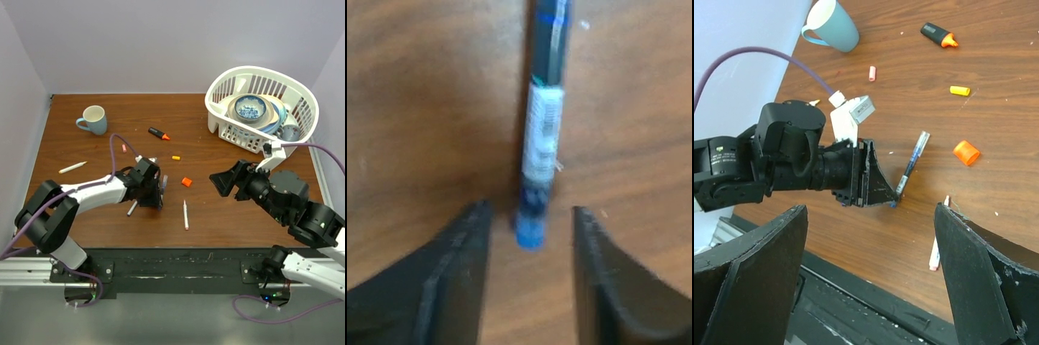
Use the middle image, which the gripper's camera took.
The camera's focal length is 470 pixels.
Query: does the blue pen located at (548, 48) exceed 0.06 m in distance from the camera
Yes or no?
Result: yes
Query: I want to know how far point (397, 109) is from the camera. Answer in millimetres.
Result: ~132 mm
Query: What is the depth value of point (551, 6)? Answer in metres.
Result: ~0.12 m
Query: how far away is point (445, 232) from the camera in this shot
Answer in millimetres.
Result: ~118 mm
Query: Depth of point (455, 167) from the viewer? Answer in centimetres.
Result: ~15 cm
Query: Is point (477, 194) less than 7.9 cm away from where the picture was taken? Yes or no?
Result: no
